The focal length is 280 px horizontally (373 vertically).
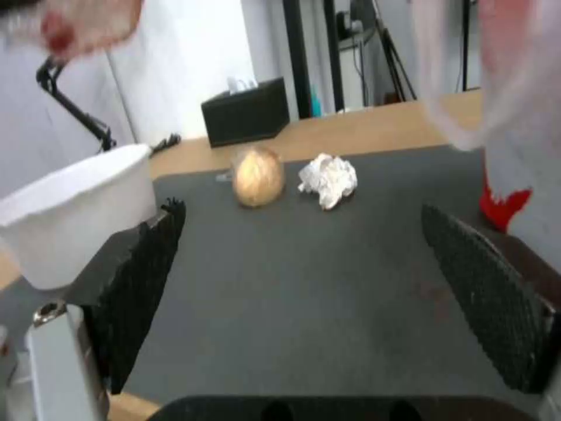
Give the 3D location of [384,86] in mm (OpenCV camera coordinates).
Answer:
(1009, -909, 2780)

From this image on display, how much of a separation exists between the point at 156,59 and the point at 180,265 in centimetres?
74.9

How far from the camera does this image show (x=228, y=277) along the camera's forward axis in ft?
1.068

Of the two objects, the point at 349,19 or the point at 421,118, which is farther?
the point at 349,19

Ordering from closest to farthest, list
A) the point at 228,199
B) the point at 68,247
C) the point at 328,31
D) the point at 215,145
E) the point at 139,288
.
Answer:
the point at 139,288
the point at 68,247
the point at 228,199
the point at 215,145
the point at 328,31

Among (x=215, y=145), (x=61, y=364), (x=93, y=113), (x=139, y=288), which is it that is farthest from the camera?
(x=93, y=113)

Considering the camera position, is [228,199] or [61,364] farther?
[228,199]

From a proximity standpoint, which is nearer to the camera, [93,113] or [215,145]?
[215,145]

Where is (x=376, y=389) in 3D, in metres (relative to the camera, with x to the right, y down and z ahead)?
(0.063, 0.090, 0.190)

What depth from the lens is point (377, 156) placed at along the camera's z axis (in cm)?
47.2

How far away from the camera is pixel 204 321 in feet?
0.922

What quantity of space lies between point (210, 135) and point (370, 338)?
0.668 metres

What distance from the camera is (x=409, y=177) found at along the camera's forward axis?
1.291 feet

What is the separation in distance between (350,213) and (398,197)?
0.205 feet

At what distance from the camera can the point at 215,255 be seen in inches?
14.41

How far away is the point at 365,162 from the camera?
0.466m

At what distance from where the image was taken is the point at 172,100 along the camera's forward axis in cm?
95.7

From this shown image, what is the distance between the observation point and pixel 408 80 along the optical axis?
2.567 meters

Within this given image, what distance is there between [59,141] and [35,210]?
0.874 metres

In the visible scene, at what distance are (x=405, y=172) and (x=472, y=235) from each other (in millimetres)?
333

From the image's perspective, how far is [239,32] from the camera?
0.789m

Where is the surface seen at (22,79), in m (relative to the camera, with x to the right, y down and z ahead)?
(-0.955, -0.361, 1.036)

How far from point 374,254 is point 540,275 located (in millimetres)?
218
